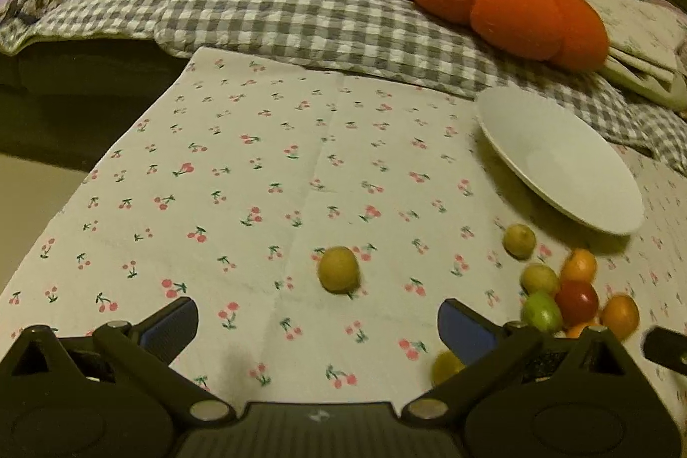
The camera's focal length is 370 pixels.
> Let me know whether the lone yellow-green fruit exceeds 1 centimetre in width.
yes
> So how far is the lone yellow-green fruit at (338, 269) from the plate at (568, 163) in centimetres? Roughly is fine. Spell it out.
thirty centimetres
